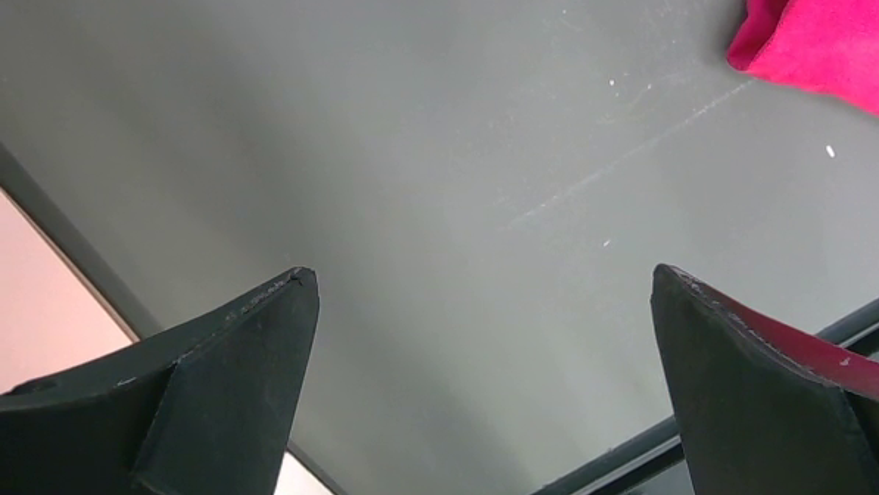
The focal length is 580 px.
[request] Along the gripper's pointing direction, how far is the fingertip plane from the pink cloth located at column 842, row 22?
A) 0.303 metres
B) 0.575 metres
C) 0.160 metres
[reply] C
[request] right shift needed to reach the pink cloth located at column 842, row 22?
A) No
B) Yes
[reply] B
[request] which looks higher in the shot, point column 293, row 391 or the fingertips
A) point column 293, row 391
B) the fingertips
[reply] B
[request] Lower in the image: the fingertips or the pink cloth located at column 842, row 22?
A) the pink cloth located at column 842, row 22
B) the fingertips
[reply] B
